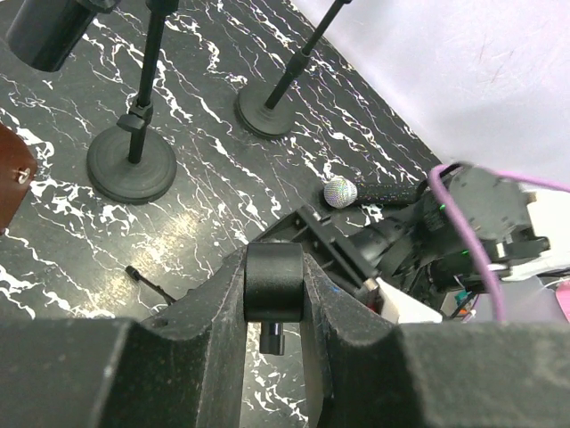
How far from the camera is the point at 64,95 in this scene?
472mm

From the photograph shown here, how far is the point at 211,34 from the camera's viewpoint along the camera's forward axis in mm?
615

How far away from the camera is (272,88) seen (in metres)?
0.625

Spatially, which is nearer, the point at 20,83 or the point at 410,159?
the point at 20,83

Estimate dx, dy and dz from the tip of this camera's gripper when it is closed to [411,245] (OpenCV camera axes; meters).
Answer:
(0.118, 0.007, 0.154)

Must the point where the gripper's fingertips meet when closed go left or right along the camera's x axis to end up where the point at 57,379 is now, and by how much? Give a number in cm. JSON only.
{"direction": "left", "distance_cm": 1.8}

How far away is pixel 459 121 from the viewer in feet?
2.380

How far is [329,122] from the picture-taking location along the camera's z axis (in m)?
0.669

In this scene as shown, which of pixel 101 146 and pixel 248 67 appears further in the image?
pixel 248 67

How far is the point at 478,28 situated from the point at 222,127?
0.477 m

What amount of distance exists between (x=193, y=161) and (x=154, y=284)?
0.620 ft

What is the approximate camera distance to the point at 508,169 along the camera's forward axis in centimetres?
74.2

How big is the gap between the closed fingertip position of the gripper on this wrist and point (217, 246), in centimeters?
35.9

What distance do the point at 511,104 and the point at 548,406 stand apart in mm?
778

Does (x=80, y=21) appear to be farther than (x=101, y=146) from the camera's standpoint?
No

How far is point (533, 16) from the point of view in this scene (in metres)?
0.551

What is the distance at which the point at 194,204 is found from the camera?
19.79 inches

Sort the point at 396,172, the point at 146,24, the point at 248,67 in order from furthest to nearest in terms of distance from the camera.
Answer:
the point at 396,172
the point at 248,67
the point at 146,24

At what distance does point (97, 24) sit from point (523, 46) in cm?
69.1

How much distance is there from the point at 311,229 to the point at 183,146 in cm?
31.1

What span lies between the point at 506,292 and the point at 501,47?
0.482 m

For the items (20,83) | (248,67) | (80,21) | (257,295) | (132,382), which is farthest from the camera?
(248,67)

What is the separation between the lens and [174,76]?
556 mm

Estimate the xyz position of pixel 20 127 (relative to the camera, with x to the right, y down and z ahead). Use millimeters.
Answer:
(-326, -112, 436)

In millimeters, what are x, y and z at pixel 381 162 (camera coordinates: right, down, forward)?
(206, -108, 696)

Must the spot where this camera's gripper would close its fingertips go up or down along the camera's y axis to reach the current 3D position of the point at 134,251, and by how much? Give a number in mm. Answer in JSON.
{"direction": "down", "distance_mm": 26}

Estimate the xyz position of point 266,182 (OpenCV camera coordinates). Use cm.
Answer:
(-1.9, -5.6, 56.6)
